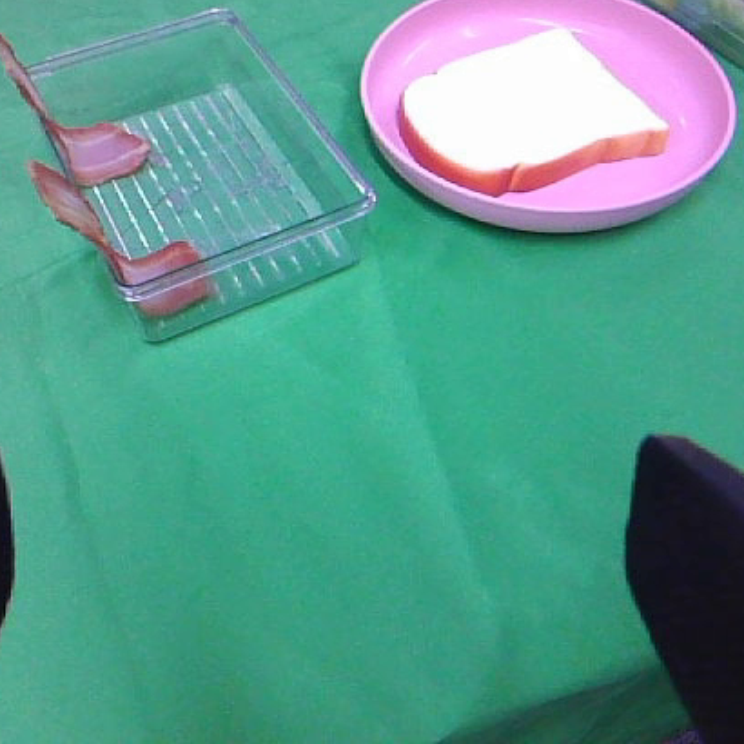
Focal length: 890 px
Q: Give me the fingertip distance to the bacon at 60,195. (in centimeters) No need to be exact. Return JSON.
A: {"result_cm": 30}
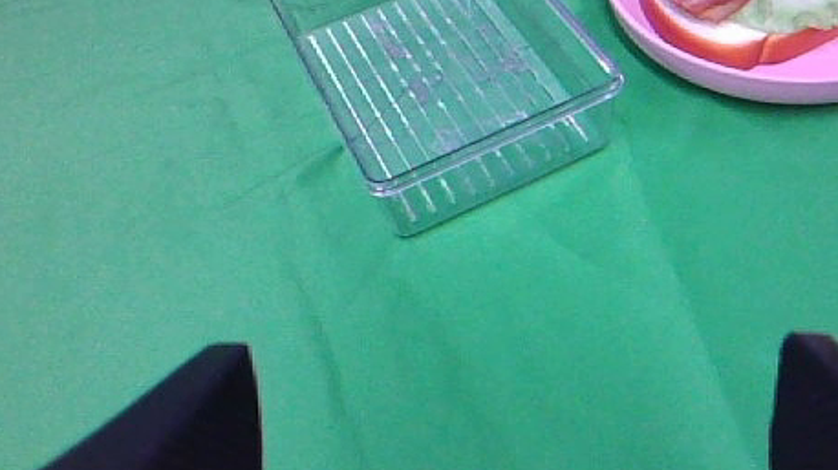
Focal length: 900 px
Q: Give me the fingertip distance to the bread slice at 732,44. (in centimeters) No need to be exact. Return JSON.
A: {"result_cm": 39}
